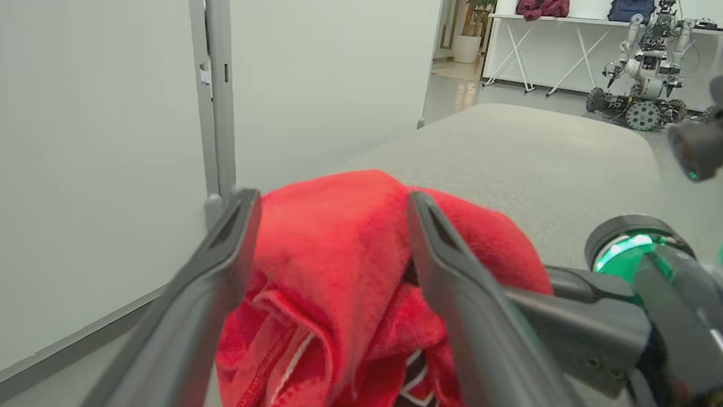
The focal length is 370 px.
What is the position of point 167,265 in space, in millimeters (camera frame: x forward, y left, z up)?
(691, 379, -122)

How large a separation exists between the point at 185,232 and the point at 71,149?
0.270m

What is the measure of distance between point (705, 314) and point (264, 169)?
0.804 m

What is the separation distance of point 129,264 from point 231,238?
66.8 centimetres

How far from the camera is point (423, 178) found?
1.922 ft

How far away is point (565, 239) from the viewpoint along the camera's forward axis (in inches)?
18.50

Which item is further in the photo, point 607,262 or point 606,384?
point 607,262

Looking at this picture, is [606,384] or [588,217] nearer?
[606,384]

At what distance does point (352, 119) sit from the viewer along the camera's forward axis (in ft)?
3.552

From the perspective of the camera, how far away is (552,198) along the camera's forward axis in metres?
0.563

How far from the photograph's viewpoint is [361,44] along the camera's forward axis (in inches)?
39.31

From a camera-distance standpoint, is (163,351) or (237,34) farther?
(237,34)

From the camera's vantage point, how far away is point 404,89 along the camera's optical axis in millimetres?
1300

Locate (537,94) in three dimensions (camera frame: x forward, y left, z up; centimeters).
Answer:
(376.8, -176.0, 109.7)

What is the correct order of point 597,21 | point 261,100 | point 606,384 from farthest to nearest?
point 597,21 → point 261,100 → point 606,384

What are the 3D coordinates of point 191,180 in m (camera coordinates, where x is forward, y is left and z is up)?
(0.680, 0.328, 0.044)

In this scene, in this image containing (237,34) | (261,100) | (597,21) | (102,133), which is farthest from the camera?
(597,21)

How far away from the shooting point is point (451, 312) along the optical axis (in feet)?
0.268

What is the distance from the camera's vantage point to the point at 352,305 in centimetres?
10.3

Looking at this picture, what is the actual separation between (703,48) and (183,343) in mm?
4054

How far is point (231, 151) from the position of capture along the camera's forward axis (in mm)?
743

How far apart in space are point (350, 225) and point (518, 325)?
0.053 metres

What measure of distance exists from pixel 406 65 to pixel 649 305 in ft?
4.038
